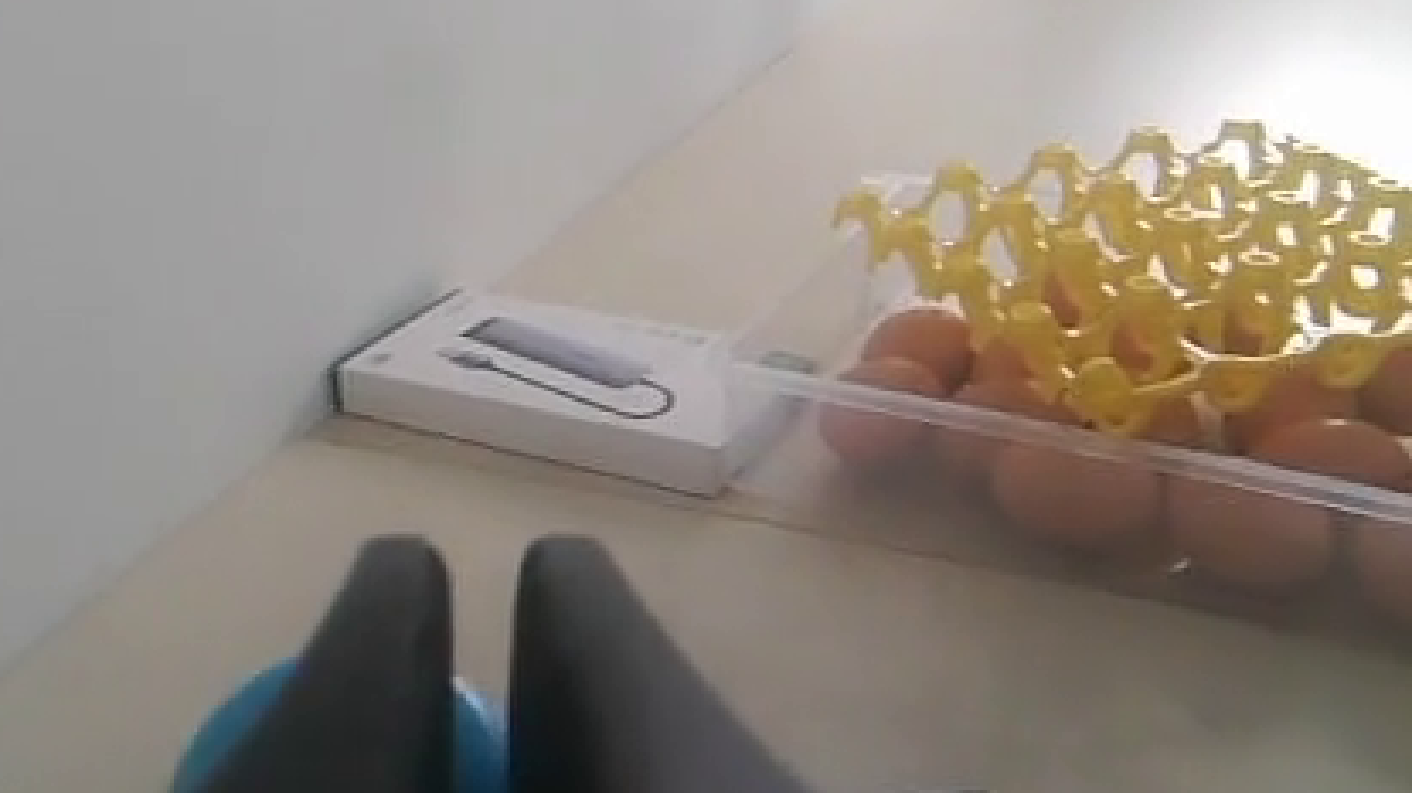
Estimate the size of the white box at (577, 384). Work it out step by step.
Real size ≈ 16.2 cm
Endpoints: (381, 338), (769, 429)
Size in the image = sqrt((769 - 381)^2 + (429 - 338)^2) = 399 px
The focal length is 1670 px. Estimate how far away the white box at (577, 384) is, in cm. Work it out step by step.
Depth = focal length * real size / size in the image = 1670 * 16.2 / 399 = 67.8 cm
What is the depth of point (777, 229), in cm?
83.0
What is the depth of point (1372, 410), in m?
0.55
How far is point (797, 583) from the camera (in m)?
0.56
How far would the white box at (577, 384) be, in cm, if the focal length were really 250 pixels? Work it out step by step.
Depth = focal length * real size / size in the image = 250 * 16.2 / 399 = 10.2 cm
